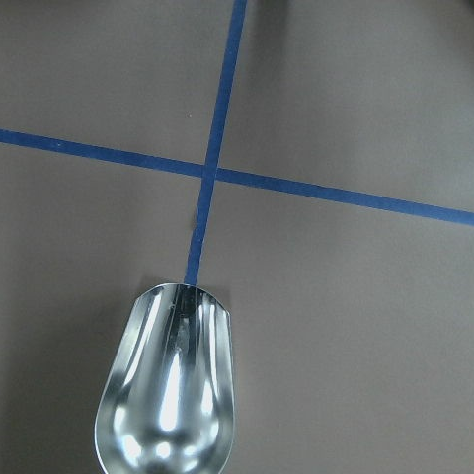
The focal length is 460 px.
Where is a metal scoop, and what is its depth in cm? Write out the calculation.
Location: (164, 422)
Opposite edges: (108, 378), (232, 378)
Size in pixels = 232 - 108 = 124 px
Real size: about 9.1 cm
Distance = focal length * real size / size in pixels = 460 * 9.1 / 124 = 33.8 cm
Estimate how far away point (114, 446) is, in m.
0.321
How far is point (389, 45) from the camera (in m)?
0.359
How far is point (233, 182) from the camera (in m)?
0.357
